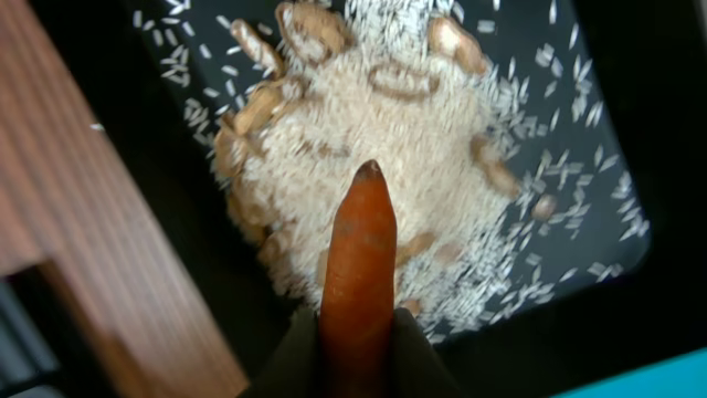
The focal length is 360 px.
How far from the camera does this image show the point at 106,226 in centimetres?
17.7

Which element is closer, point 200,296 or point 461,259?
point 200,296

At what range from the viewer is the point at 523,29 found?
0.473 ft

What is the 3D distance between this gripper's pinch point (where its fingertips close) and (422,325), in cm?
8.9

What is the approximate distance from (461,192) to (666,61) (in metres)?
0.080

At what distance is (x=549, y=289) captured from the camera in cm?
16.5

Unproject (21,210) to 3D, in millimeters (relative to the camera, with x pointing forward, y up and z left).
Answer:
(178, -5, 167)

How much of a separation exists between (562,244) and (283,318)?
13.4 cm

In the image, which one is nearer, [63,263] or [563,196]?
[563,196]

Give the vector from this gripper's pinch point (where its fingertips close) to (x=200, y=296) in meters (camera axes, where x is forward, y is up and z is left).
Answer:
(0.035, -0.002, 0.055)

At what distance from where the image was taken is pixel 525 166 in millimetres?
154

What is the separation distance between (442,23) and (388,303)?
116 mm

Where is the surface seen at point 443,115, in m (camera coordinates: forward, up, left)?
(0.148, 0.035, -0.037)

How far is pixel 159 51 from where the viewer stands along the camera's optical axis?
0.509 ft

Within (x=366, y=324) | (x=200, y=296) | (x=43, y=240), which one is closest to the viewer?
(x=366, y=324)

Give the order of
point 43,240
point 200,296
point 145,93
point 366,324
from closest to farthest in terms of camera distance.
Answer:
point 366,324 → point 200,296 → point 145,93 → point 43,240

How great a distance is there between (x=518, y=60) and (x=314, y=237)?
0.114m

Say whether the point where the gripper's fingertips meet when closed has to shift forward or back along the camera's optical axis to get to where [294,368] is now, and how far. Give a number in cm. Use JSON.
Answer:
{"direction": "back", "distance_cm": 3.2}

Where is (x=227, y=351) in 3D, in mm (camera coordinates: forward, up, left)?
(186, -79, 67)

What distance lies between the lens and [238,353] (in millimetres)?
135

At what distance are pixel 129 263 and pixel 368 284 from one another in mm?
155

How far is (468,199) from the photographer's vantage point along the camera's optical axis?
15.6 centimetres

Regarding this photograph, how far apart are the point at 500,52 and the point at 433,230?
79 millimetres

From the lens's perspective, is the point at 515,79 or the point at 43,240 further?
the point at 43,240

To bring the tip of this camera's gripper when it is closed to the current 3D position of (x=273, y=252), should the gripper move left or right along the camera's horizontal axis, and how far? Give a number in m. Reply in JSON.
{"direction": "left", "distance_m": 0.036}

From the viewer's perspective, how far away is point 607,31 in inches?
5.23

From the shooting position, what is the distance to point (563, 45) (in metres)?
0.144
